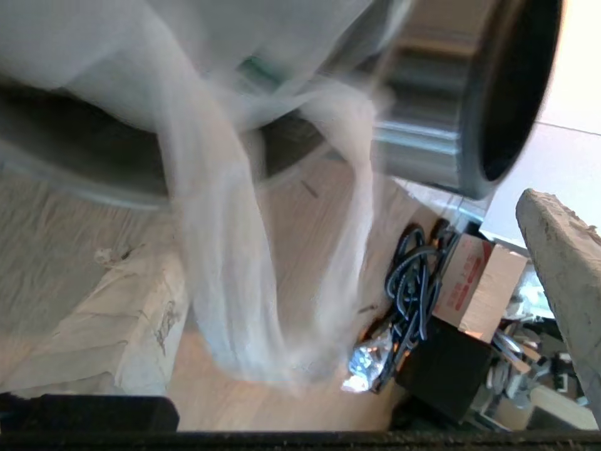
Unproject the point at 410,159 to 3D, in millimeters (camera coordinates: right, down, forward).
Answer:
(94, -57, 339)

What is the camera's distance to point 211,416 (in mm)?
708

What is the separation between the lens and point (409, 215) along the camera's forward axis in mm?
1038

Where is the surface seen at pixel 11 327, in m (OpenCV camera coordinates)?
(-0.284, 0.100, 0.418)

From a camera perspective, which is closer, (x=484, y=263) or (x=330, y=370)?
(x=330, y=370)

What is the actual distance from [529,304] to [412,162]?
3.892 ft

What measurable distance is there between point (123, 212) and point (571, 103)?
1136 mm

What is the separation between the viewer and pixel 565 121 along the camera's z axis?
40.86 inches

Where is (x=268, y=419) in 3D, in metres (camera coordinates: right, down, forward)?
(-0.067, 0.409, 0.854)

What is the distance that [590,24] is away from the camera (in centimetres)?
101.6

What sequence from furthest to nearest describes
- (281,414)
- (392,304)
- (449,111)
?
1. (392,304)
2. (281,414)
3. (449,111)

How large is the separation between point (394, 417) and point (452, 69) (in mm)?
1585

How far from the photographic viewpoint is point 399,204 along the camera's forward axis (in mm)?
971

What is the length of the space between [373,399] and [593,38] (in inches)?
49.02

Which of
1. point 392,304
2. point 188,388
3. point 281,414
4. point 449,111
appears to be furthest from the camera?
point 392,304

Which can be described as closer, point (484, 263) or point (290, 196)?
point (290, 196)

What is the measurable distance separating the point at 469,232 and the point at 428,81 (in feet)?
3.911

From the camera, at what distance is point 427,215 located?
1.120 m

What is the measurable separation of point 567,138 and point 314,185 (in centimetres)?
79.1

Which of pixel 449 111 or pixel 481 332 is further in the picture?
pixel 481 332

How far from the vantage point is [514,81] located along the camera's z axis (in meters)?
0.382

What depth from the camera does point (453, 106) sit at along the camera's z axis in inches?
10.92

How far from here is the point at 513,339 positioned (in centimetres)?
121.8
